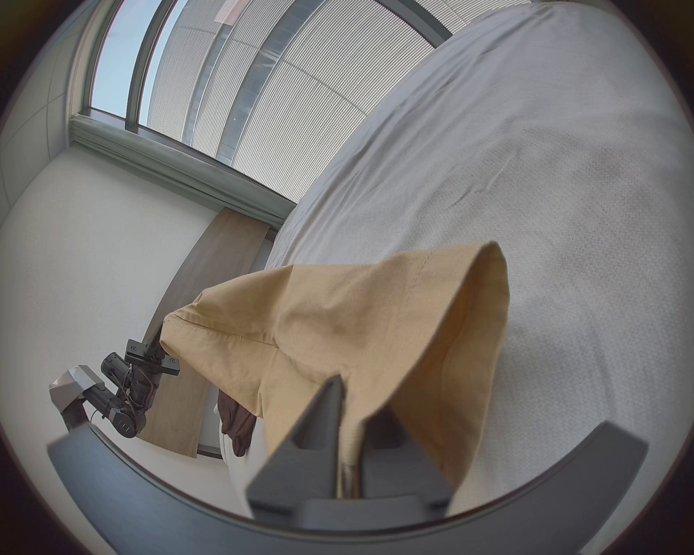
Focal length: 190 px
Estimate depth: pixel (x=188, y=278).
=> 0.864m.
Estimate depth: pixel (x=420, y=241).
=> 0.158m.
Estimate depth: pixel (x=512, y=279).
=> 0.085m.
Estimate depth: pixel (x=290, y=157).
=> 1.082m.
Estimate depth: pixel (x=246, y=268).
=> 1.114m.
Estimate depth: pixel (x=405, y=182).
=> 0.214m.
